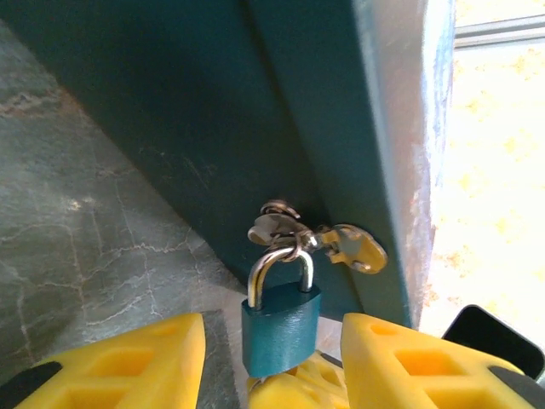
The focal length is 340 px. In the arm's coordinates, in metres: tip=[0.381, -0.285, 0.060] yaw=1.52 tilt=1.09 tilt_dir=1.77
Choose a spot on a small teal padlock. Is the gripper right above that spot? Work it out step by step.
Small teal padlock: at (281, 331)
Going straight down, the gripper lands at: (262, 326)
Gap right in the picture ≈ 0.004 m
Gap up in the picture ≈ -0.003 m
Picture right, in the arm's axes = (cos(yaw), sin(yaw)) = (cos(1.52), sin(1.52)) = (0.051, 0.999)
Picture up, in the arm's axes = (-sin(yaw), cos(yaw)) = (-0.999, 0.051)
Move = gap right * picture right + gap up * picture up = 0.004 * (0.051, 0.999) + (-0.003) * (-0.999, 0.051) = (0.003, 0.004) m
Goal = tip + move = (0.381, -0.285) + (0.003, 0.004) = (0.384, -0.281) m
Length of the move = sqrt(0.003^2 + 0.004^2) = 0.005 m
Lined up (within 0.02 m)? 0.005 < 0.02, so yes
